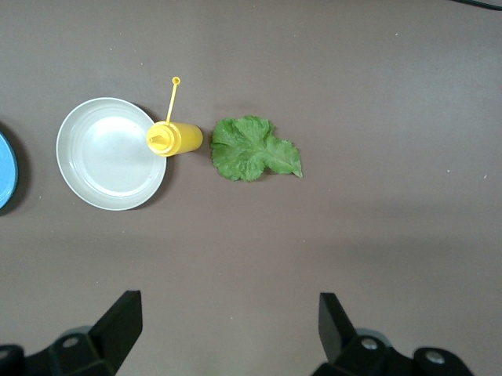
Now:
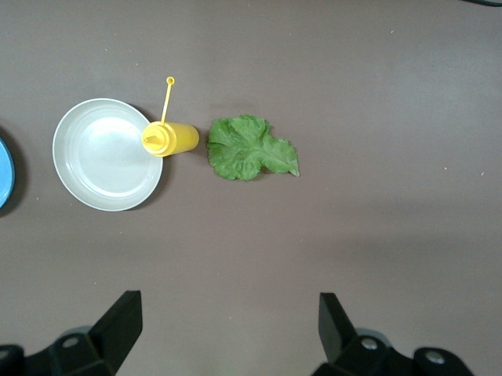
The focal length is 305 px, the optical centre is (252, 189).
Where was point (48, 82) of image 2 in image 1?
[52, 81]
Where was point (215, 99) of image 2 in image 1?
[219, 100]
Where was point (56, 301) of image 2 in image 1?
[58, 299]
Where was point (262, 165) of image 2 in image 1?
[265, 166]
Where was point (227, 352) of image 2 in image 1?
[228, 352]
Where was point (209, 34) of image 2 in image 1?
[214, 34]
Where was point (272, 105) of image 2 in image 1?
[276, 106]
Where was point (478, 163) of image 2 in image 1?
[480, 166]
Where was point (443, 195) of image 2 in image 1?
[446, 197]
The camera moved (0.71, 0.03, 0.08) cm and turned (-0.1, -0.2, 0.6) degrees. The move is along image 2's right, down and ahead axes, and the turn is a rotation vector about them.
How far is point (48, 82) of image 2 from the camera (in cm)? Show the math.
Same point in image 1: (52, 81)
Lens distortion: small
Corrected for the turn = (52, 81) rotated by (0.1, 0.2, -0.6) degrees = (52, 83)
Disparity in x = 52 − 48 = 4 px, too small to triangulate
Depth ≈ 53.3 cm
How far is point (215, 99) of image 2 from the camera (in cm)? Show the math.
Same point in image 1: (219, 100)
Lens distortion: small
Corrected for the turn = (219, 100) rotated by (0.1, 0.2, -0.6) degrees = (219, 100)
Disparity in x = 219 − 215 = 4 px, too small to triangulate
Depth ≈ 52.3 cm
